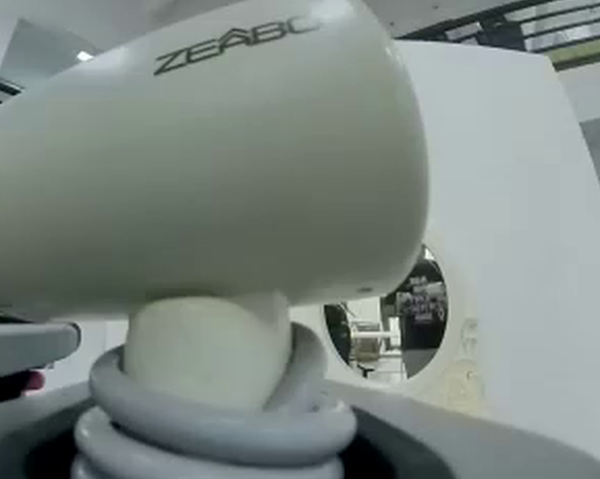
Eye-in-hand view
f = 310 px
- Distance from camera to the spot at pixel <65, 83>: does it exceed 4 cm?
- Yes
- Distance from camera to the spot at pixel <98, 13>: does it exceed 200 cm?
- Yes
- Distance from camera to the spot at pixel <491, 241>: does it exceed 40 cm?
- Yes
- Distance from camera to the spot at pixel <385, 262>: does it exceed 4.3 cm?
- Yes
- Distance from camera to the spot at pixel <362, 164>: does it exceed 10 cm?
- No
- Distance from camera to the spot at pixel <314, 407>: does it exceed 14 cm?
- No
